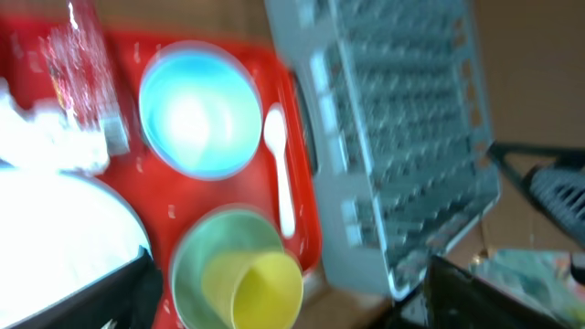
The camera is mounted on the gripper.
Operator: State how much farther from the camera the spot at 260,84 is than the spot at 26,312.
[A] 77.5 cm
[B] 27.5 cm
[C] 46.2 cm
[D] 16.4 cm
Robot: D
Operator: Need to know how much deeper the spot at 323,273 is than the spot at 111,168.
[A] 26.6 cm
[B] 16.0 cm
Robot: B
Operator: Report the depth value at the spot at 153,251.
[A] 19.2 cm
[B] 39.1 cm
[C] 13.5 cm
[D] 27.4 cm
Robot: D
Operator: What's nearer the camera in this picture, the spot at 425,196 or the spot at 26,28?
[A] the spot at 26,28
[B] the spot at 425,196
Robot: A
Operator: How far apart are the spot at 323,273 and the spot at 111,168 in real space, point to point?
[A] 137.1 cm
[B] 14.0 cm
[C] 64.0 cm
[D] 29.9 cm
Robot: D
